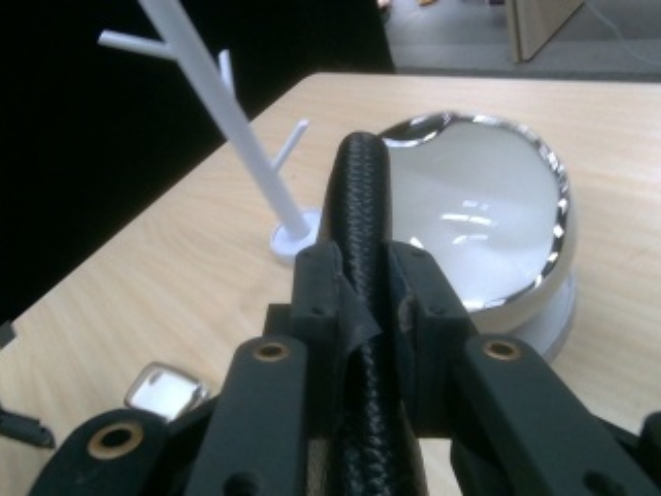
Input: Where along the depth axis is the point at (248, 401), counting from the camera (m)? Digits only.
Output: 0.061
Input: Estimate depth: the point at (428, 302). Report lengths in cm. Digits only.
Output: 8.1
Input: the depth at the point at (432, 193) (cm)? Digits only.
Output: 24.9
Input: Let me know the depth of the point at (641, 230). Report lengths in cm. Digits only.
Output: 30.1
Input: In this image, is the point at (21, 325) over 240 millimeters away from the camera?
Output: yes
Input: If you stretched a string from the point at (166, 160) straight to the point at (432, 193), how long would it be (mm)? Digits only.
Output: 911
